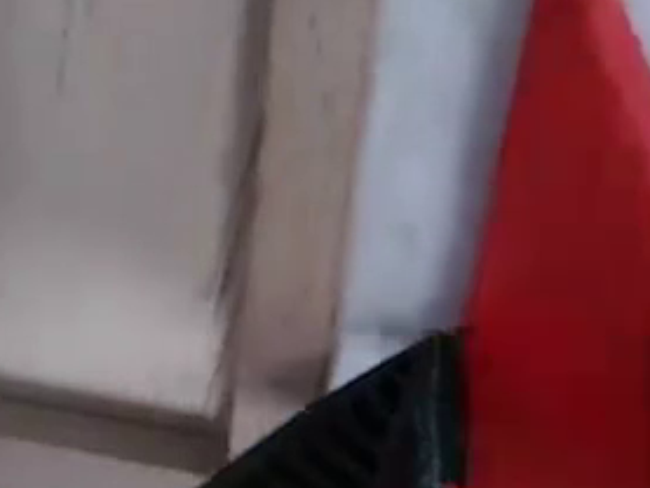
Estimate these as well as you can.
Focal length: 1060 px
The point at <57, 95> is it farther from camera than the point at <611, 294>?
Answer:
Yep
Distance of the light wooden tray near <332, 12> from the lens? No need to be exact.
Answer:
About 4 inches
Tell me the distance between the camera and the point at <545, 174>. No need to be exact.
Answer:
About 4 inches
Along the viewing direction, how far away is the point at <540, 200>? No need to be exact.
Answer:
About 4 inches
